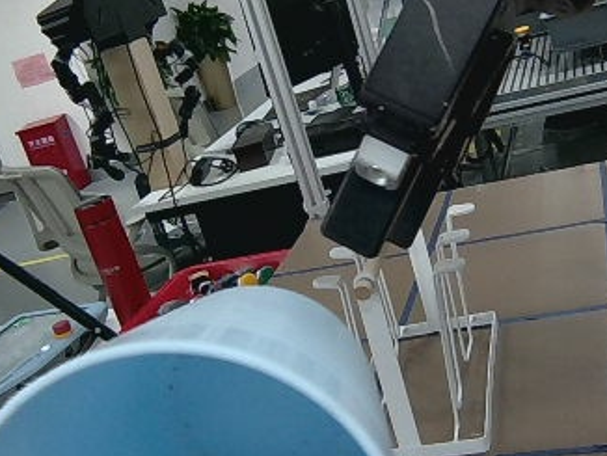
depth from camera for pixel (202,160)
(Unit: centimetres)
233.8 centimetres

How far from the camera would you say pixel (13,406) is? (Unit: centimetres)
16.1 centimetres

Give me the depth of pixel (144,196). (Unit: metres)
2.320 metres

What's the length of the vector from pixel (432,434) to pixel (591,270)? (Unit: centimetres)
32.8 centimetres

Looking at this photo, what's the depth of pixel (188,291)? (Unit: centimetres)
149.2 centimetres

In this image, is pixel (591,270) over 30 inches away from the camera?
Yep

